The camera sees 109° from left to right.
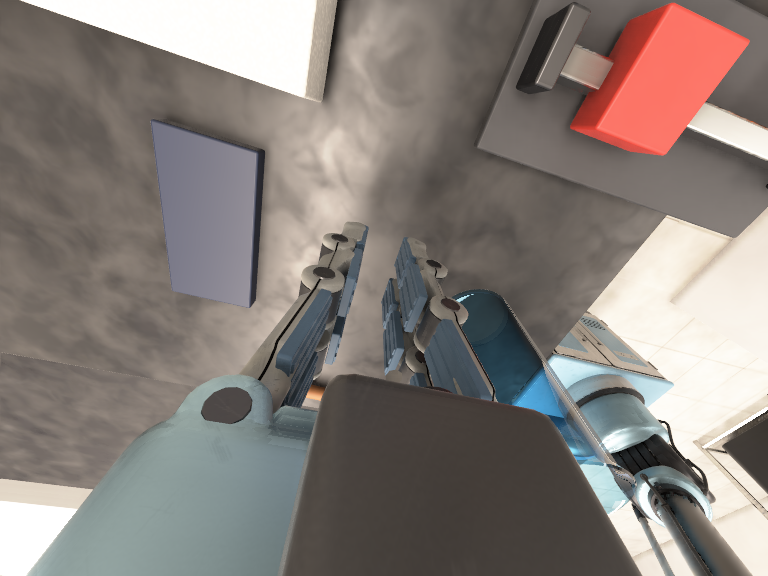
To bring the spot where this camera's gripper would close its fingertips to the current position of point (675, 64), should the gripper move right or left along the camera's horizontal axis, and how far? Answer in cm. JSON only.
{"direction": "right", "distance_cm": 15.5}

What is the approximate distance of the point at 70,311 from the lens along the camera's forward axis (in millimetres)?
279

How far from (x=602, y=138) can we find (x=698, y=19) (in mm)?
56

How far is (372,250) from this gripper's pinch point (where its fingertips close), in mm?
100

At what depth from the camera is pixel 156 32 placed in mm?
131

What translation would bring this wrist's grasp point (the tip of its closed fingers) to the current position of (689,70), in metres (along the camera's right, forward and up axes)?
(0.164, -0.007, 0.110)

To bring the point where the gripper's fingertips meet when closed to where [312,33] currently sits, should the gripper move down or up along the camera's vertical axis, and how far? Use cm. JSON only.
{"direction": "up", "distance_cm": 12.1}

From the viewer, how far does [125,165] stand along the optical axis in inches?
8.19

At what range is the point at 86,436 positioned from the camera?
0.464m

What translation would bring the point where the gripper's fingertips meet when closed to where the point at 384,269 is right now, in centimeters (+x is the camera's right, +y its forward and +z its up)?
(0.6, 10.5, 1.5)

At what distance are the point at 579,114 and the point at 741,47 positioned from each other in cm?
6.8

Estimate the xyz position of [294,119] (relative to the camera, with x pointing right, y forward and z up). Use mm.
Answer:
(-63, 193, 119)

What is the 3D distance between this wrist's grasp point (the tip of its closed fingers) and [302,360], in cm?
8.2

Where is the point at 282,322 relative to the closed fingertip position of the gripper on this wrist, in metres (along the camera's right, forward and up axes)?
(-0.024, -0.072, -0.012)

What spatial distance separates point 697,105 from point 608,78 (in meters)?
0.049

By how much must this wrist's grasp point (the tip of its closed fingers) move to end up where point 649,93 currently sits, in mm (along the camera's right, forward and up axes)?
(148, -2, 102)

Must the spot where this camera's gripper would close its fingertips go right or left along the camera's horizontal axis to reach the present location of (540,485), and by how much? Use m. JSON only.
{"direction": "right", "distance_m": 0.021}

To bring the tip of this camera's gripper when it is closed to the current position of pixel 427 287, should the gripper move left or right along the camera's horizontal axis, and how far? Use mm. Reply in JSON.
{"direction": "right", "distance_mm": 23}

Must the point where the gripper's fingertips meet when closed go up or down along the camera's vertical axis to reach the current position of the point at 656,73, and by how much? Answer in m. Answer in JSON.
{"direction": "up", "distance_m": 0.109}

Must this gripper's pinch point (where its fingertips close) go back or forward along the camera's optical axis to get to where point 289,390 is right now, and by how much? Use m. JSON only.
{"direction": "back", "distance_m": 0.079}
